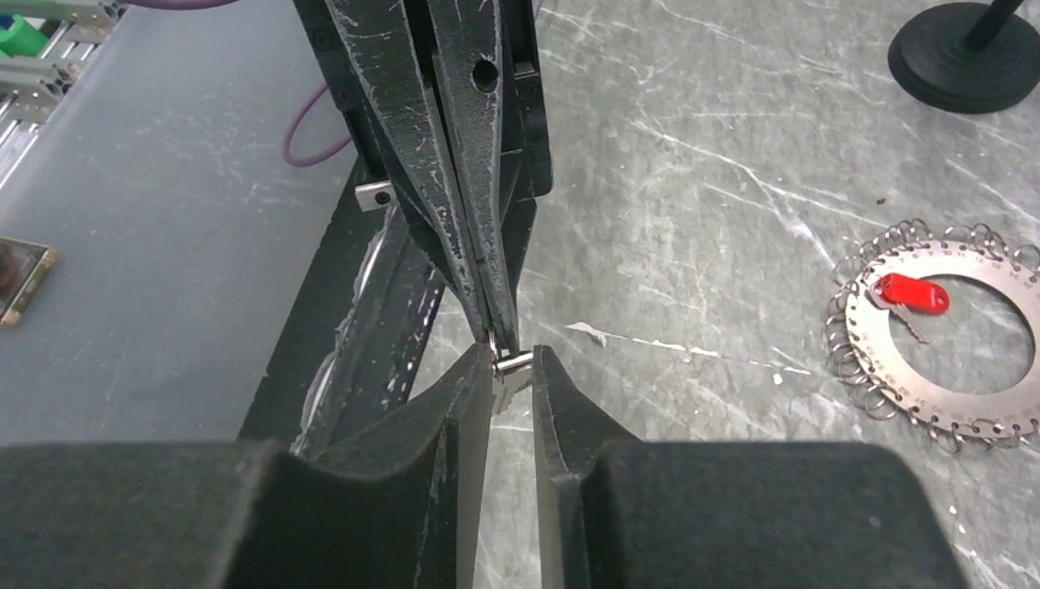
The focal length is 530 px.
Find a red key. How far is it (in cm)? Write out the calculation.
Pixel: (908, 291)
Opposite edges: (879, 285), (949, 302)
Size in pixels = sqrt((949 - 879)^2 + (302 - 285)^2) = 72 px
Real size: about 5.0 cm
Distance from the camera = focal length * real size / size in pixels = 530 * 5.0 / 72 = 36.8 cm
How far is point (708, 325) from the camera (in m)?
0.39
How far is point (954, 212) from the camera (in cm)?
39.5
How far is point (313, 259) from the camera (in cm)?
45.2
